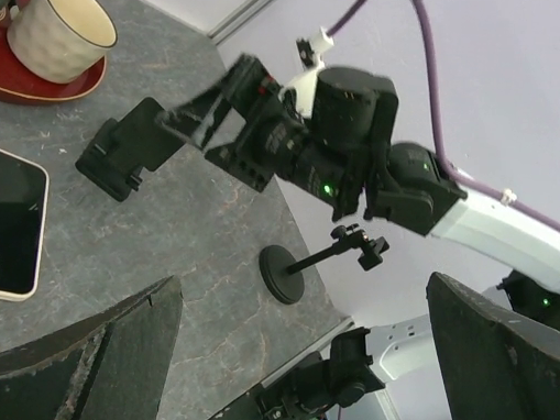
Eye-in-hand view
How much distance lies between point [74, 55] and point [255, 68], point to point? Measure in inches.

9.5

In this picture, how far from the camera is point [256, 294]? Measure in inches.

27.3

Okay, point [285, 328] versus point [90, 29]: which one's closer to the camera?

point [90, 29]

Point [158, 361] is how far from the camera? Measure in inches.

5.0

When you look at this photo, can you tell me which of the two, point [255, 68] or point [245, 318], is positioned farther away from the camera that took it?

point [245, 318]

